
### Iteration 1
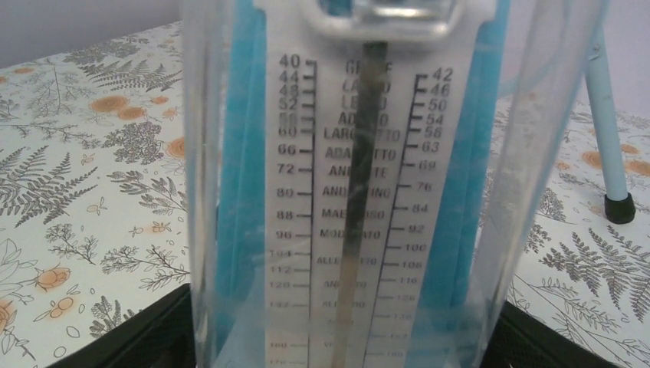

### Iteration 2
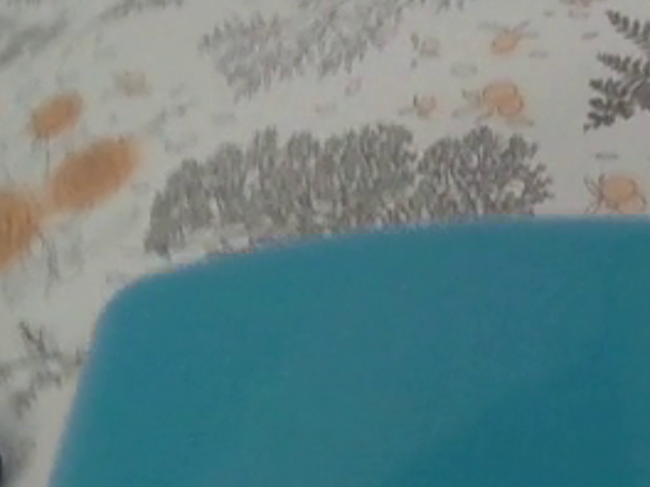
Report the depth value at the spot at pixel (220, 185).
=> 14.3 in
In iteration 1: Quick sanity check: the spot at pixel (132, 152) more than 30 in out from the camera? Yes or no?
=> no
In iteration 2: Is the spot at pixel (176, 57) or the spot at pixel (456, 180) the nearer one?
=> the spot at pixel (456, 180)
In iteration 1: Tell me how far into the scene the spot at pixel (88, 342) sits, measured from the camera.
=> 7.5 in
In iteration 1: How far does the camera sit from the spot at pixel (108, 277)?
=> 8.7 in
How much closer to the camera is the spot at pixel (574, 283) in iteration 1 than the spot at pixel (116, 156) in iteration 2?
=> 6.0 in
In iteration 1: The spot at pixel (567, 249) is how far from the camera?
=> 10.2 in
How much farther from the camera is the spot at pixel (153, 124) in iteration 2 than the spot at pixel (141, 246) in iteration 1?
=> 5.9 in
